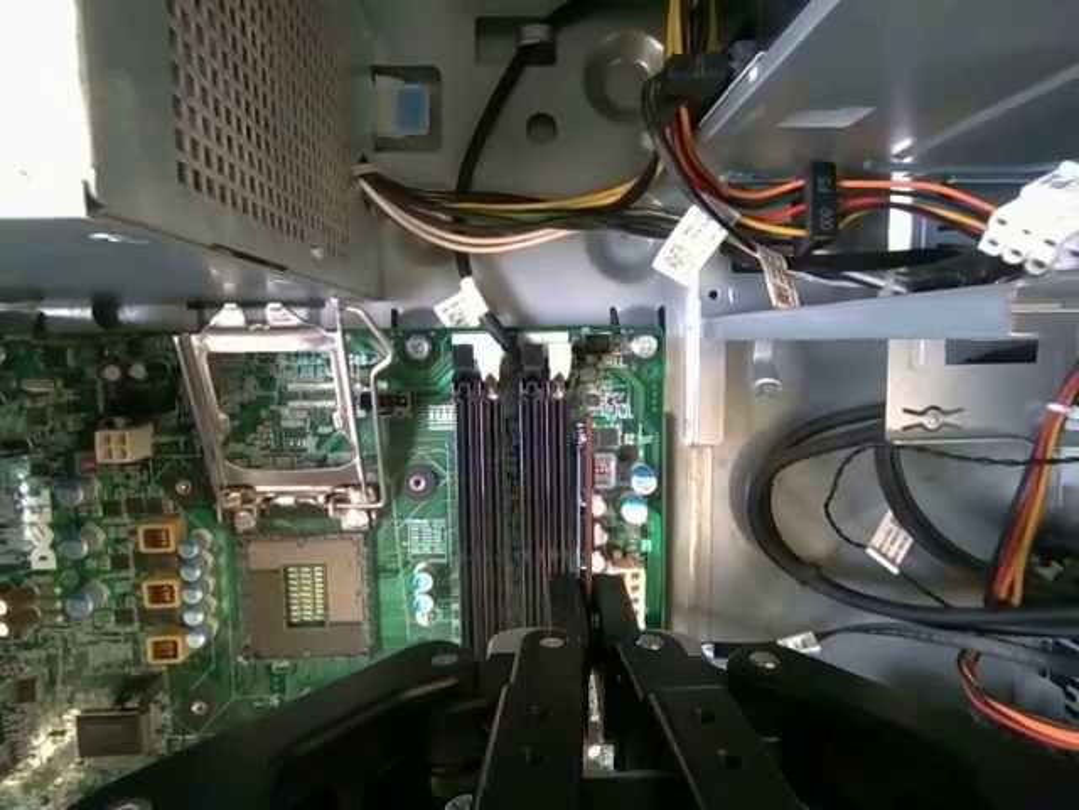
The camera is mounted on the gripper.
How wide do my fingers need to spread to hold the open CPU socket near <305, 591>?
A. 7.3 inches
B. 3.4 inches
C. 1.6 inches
C

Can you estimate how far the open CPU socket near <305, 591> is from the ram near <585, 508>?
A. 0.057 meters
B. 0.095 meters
B

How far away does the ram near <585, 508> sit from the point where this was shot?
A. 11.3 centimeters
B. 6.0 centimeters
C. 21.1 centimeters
C

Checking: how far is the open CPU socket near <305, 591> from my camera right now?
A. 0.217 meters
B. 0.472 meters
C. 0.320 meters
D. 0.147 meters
A

